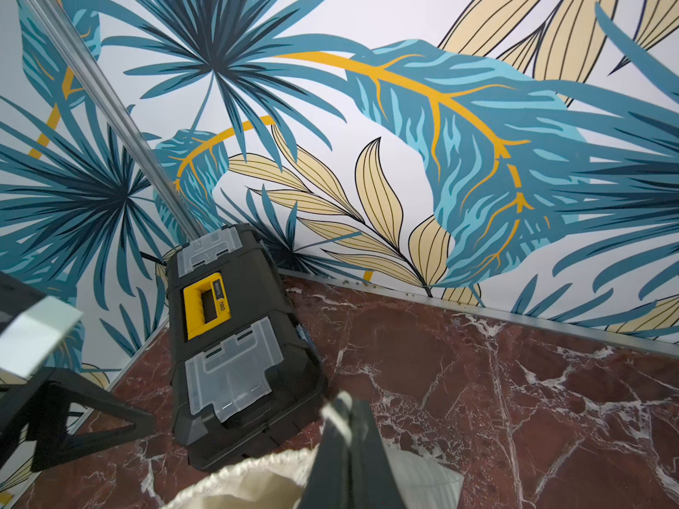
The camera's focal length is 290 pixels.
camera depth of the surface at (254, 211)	28 inches.
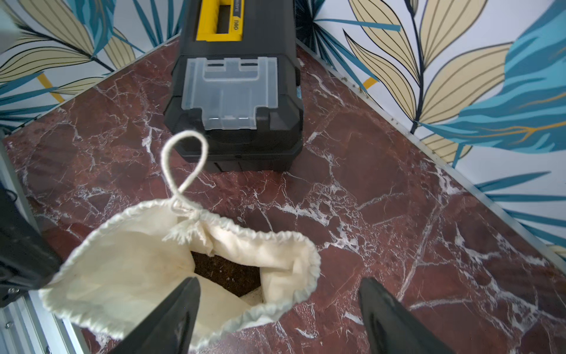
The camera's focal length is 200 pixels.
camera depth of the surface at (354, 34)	17 inches.
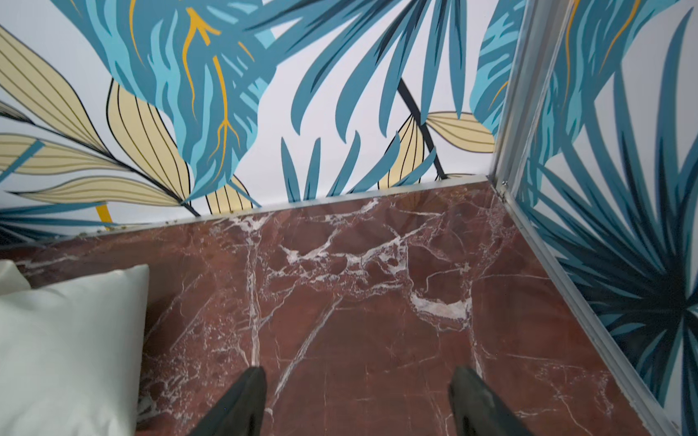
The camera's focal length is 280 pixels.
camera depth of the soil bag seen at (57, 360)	9 inches.
